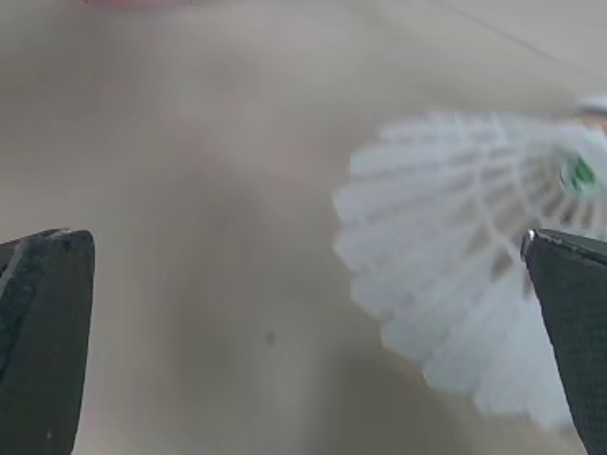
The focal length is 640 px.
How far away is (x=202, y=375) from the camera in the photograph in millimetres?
139

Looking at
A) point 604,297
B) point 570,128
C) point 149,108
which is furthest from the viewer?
point 149,108

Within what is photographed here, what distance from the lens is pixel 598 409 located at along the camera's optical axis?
0.284 feet

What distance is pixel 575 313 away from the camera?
0.092m

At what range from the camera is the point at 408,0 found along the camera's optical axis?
0.223 m

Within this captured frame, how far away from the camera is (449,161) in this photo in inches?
6.73

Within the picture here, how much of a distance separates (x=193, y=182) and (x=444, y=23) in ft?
0.332

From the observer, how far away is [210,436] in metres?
0.130

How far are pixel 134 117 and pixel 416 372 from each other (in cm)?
11.5

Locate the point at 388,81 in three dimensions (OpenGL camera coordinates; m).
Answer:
(0.026, 0.045, -0.196)

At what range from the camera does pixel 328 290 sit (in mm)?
150

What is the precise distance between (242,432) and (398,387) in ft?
0.108

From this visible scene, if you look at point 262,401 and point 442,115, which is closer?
point 262,401

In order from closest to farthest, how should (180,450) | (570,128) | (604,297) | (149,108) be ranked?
1. (604,297)
2. (180,450)
3. (570,128)
4. (149,108)

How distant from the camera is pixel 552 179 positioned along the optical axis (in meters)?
0.159

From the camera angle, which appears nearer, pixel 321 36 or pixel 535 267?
pixel 535 267

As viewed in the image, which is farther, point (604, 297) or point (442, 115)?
point (442, 115)

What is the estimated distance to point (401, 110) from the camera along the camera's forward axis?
0.613 ft

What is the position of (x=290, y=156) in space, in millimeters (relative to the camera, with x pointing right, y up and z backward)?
(-4, 20, -179)

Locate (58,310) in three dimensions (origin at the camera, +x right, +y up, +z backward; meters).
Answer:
(-0.031, -0.010, -0.079)

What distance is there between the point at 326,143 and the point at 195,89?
0.050 m

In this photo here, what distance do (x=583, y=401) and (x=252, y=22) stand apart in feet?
0.563

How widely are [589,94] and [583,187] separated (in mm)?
44
